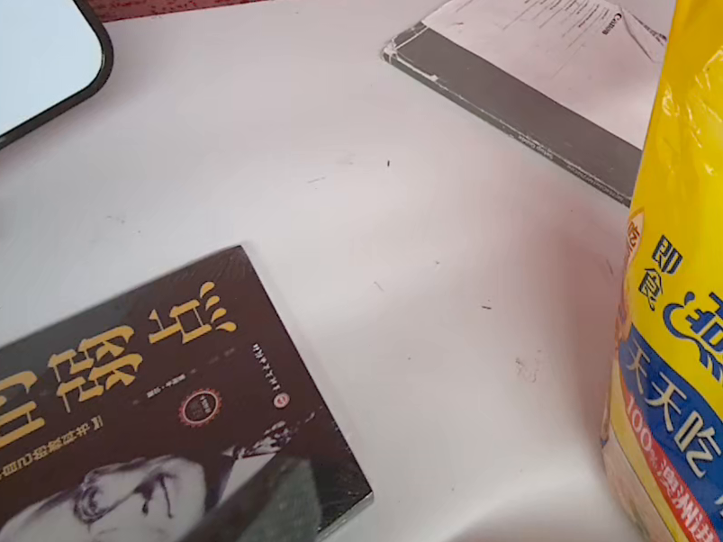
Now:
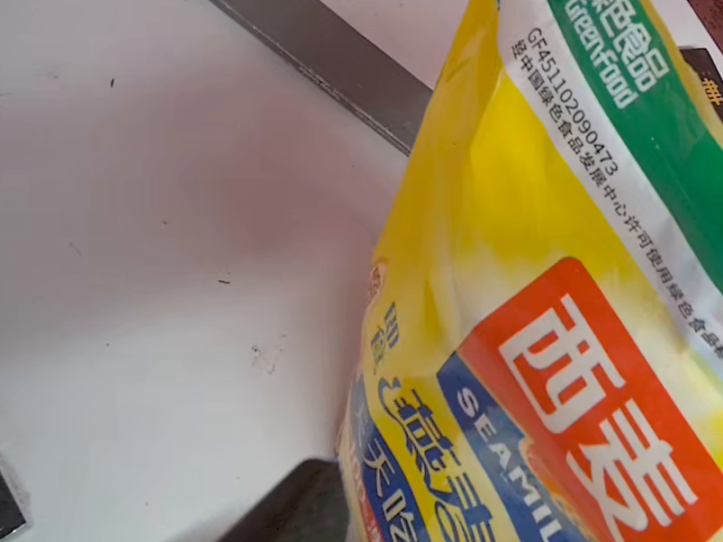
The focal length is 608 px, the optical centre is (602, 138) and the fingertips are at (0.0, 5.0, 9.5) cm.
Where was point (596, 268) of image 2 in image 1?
out of view
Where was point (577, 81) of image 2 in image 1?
out of view
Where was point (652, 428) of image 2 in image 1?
out of view
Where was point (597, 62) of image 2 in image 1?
out of view
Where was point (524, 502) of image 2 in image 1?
out of view
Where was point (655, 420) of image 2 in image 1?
out of view
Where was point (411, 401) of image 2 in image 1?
[708, 307]
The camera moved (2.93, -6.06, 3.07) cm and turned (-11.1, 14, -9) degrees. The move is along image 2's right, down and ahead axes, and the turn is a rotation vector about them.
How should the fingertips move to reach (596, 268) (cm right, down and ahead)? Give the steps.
Same point in image 1: out of view, so can't triangulate
Depth ≈ 13.8 cm
Right of the camera ≈ -0.1 cm
Down from the camera ≈ 2.8 cm
Offset = (right, down, depth) − fingertips = (-0.1, 2.8, 13.8) − (0.0, 5.0, 9.5) = (-0.1, -2.2, 4.3) cm
Would closing now pinch that exact spot? no
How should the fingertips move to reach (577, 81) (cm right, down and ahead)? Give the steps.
Same point in image 1: out of view, so can't triangulate
Depth ≈ 14.0 cm
Right of the camera = (x − centre x) × depth ÷ focal length = (577 − 602) × 14.0 ÷ 608 = -0.6 cm
Down from the camera = (y − centre y) × depth ÷ focal length = (81 − 138) × 14.0 ÷ 608 = -1.3 cm
Offset = (right, down, depth) − fingertips = (-0.6, -1.3, 14.0) − (0.0, 5.0, 9.5) = (-0.6, -6.3, 4.5) cm
Would closing now pinch that exact spot? no
